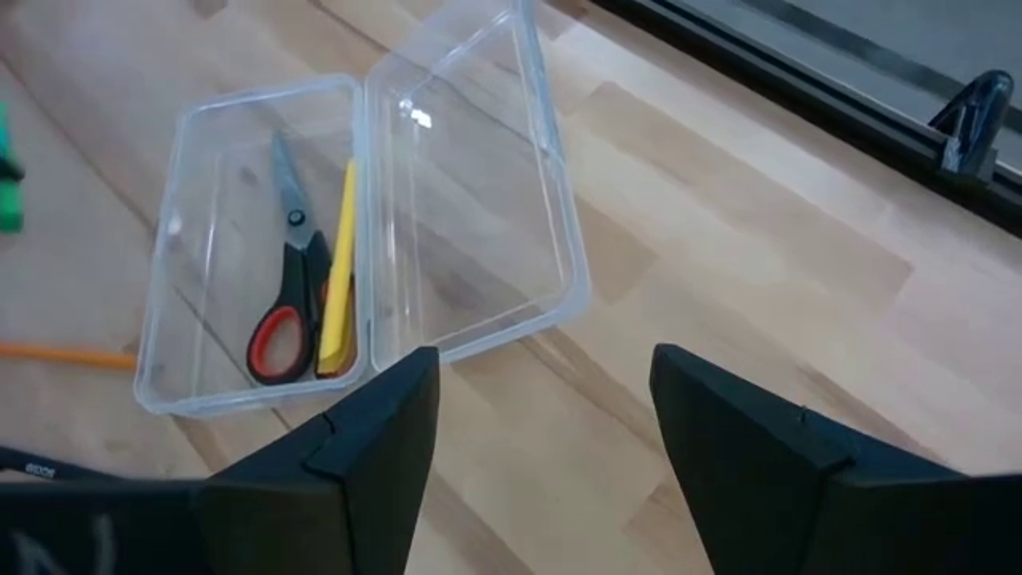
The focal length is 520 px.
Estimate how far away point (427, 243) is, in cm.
33.2
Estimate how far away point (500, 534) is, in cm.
26.2
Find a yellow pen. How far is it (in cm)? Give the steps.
Position in the image: (336, 337)
Opposite edges: (333, 376), (355, 185)
Apparent size = √((355 − 333)² + (376 − 185)²) = 192 px
Physical size ≈ 11.8 cm
Depth = focal length × physical size / apparent size = 520 × 11.8 / 192 = 32.0 cm
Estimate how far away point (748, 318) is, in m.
0.295
